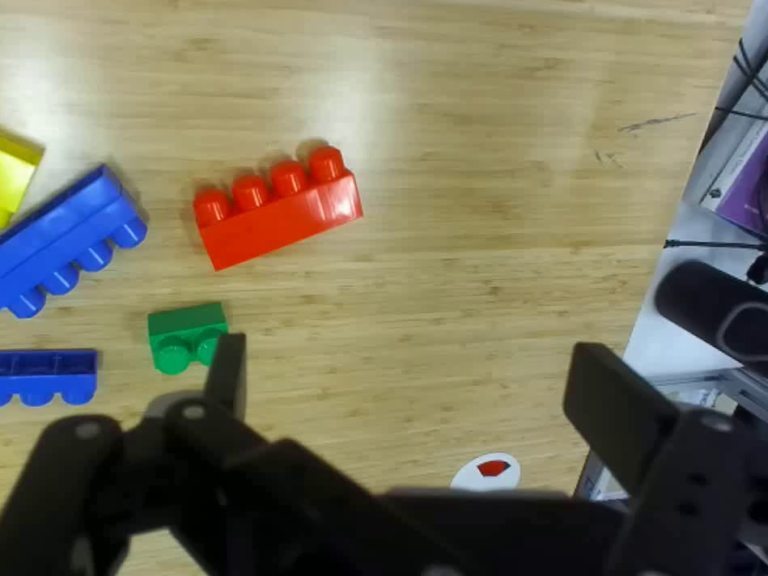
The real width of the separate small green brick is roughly 0.062 metres.
